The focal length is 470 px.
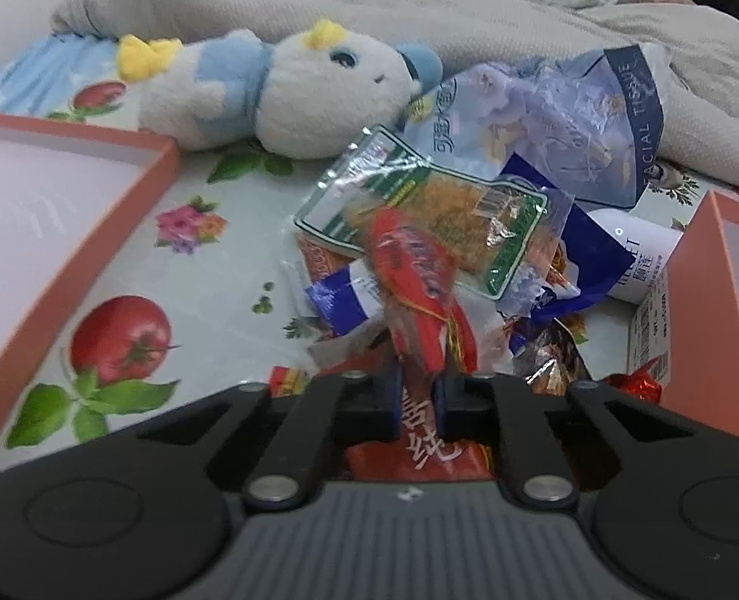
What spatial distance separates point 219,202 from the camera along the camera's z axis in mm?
341

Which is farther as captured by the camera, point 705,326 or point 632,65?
point 632,65

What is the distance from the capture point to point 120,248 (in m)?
0.303

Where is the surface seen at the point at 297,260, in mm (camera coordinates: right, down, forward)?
(-48, -26, 307)

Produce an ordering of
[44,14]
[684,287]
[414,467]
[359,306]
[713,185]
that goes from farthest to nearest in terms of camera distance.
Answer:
[44,14] > [713,185] > [359,306] > [684,287] > [414,467]

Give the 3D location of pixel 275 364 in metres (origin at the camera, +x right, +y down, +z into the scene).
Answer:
(-0.053, 0.037, 0.259)

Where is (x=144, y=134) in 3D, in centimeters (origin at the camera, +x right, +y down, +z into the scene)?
(-18.9, -13.0, 33.8)

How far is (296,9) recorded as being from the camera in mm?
450

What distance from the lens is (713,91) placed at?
47.4cm

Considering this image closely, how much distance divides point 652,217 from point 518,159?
0.158 meters

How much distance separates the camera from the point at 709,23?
1.620 feet

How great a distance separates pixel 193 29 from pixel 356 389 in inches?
22.07

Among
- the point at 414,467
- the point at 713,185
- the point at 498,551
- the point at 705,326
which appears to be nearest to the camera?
the point at 498,551

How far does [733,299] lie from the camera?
5.88 inches

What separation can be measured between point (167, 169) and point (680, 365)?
1.205 ft

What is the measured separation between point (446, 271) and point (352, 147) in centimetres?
21.1

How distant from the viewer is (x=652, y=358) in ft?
0.741

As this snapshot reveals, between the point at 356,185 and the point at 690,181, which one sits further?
the point at 690,181

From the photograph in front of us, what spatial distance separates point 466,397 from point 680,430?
0.153ft

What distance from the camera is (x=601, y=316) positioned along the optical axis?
29.2 cm

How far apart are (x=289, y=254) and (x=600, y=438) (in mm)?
265

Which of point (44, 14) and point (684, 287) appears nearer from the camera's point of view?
point (684, 287)

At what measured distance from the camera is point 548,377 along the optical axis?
0.242 metres
